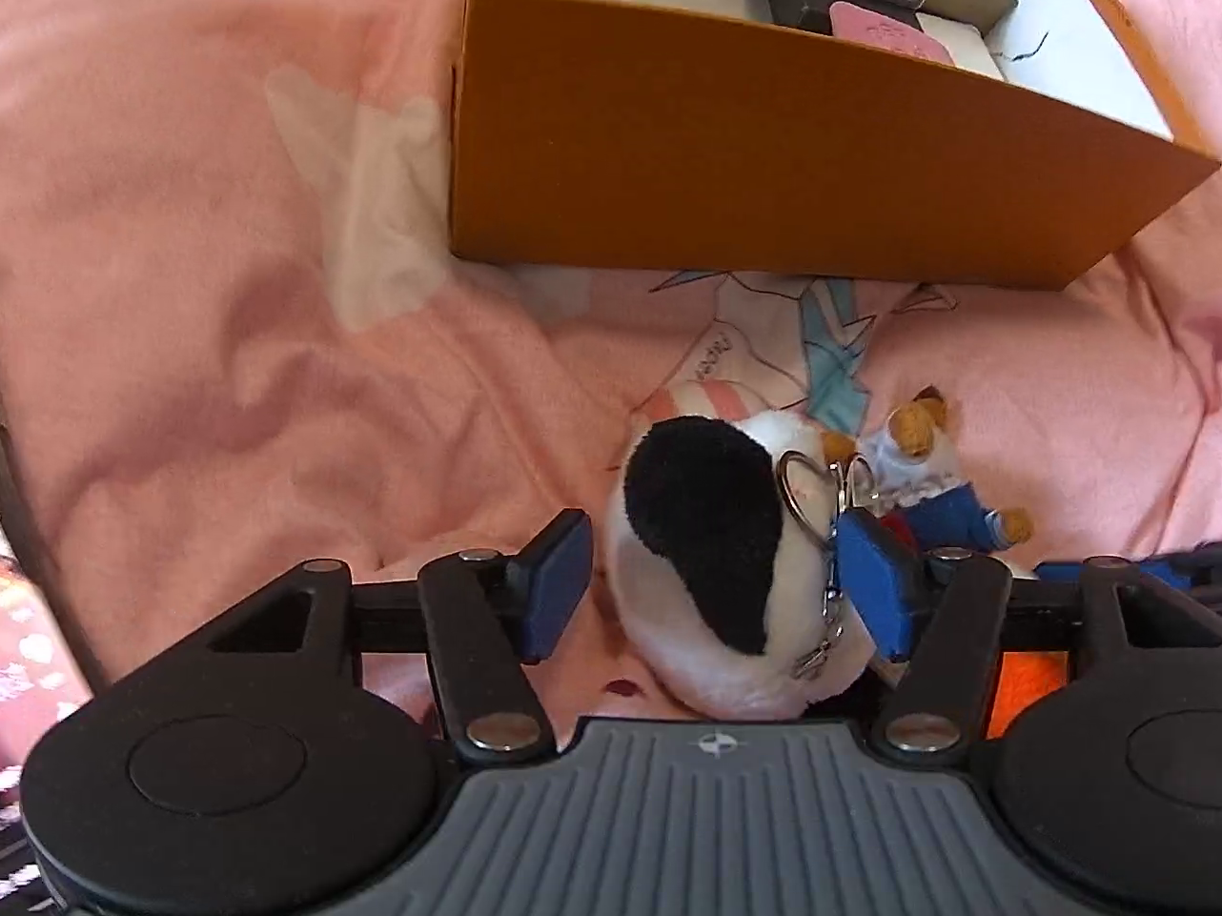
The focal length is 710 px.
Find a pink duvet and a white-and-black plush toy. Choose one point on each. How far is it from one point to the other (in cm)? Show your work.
Pink duvet: at (249, 365), depth ~ 14.0 cm
White-and-black plush toy: at (715, 576), depth ~ 14.7 cm
Offset across the image ~ 11.7 cm
Depth offset = 14.7 - 14.0 = 0.7 cm
Distance = sqrt(offset across the image**2 + depth offset**2) = sqrt(11.7**2 + 0.7**2) = 11.7 cm
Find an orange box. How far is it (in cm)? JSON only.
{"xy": [636, 115], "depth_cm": 18.4}
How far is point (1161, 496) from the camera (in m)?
0.260
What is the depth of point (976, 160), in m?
0.221
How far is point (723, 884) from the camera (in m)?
0.040
